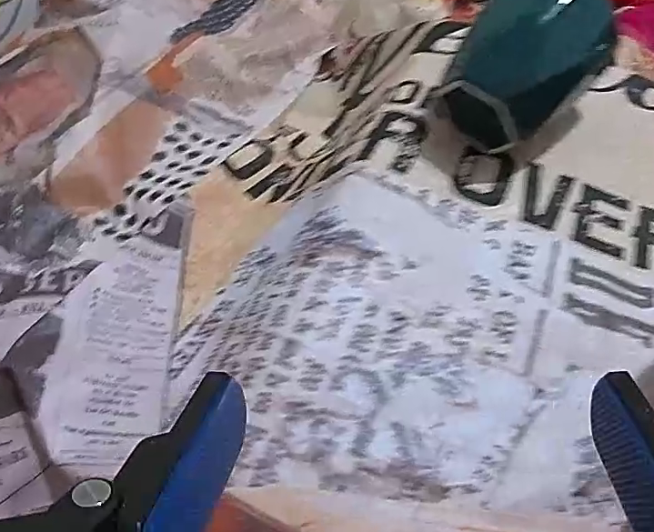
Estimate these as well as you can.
Along the viewing direction, how far away is the point at (x=50, y=404)? I need it in millimetres. 202
If I'm looking through this camera, how far away is the point at (x=298, y=472)? I need it in millimetres. 174
The point at (x=390, y=230): more than 90 mm from the lens or not? True or false? true
I'd like the distance from the camera to the point at (x=377, y=507). I need it in millimetres. 168
Please tell me the depth of the point at (x=102, y=299) as seen from the camera. I need it in millimetres. 248
